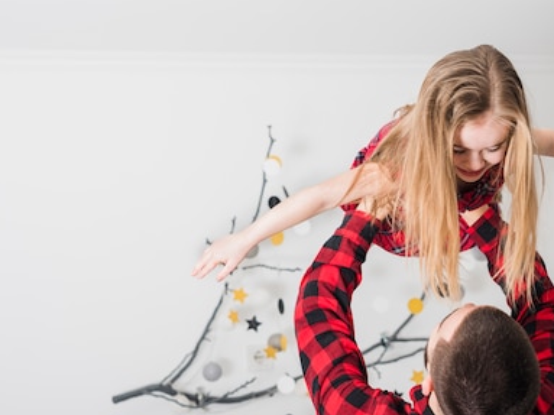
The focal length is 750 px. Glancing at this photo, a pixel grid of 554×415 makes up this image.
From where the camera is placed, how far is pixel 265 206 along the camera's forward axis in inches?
108

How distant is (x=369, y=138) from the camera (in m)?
2.86

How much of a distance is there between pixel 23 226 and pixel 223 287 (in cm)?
71

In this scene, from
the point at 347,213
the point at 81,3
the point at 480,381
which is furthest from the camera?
the point at 81,3

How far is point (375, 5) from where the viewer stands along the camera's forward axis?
8.07ft

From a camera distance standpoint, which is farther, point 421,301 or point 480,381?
point 421,301

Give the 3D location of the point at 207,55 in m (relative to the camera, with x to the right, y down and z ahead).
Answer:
(-0.25, -0.56, 2.80)

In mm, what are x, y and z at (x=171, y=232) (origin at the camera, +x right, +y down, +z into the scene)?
(-373, 88, 2700)

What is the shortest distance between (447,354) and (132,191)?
1.80 meters

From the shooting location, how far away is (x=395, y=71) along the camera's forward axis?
2893mm

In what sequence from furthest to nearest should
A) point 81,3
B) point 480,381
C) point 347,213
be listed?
point 81,3 > point 347,213 > point 480,381

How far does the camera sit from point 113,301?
2.64 m

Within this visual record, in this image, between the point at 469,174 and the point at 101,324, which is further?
the point at 101,324

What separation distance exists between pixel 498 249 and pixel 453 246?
0.48 feet

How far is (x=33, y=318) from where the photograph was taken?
8.51ft

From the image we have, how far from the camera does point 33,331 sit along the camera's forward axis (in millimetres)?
2587

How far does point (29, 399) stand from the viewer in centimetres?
255

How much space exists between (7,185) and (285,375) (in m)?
1.16

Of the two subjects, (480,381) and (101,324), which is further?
(101,324)

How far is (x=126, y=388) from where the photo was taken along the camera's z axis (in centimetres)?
259

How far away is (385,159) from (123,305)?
139 cm

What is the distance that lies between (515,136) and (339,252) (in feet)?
1.42

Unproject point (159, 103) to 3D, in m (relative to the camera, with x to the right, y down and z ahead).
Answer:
(-0.42, -0.38, 2.77)
